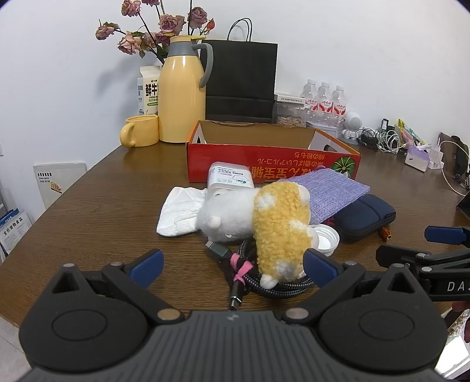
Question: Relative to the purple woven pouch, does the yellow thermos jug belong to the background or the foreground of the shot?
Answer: The background

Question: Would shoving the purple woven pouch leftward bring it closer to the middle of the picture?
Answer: Yes

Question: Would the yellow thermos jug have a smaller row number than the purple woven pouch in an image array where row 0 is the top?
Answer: Yes

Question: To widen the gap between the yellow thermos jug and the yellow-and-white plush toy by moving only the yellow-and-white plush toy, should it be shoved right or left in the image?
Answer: Right

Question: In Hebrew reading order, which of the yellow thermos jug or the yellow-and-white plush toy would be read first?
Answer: The yellow-and-white plush toy

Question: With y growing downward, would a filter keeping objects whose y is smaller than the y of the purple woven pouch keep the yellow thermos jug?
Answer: Yes

